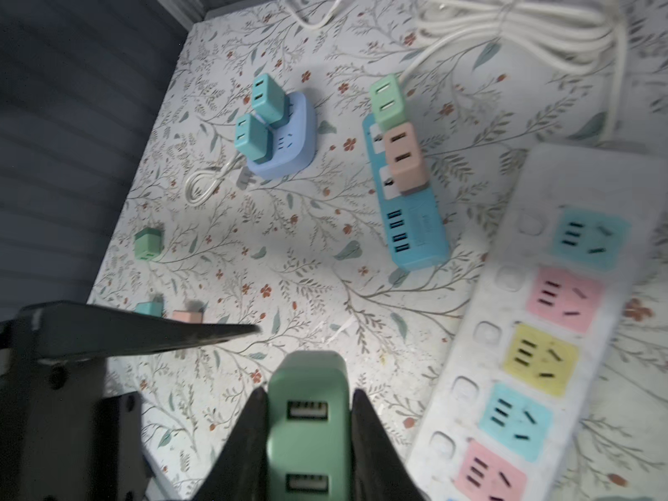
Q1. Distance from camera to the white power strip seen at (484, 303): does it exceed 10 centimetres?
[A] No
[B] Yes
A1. [B]

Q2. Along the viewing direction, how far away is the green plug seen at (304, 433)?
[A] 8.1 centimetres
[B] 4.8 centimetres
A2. [A]

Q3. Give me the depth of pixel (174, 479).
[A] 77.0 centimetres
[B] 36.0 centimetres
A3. [B]

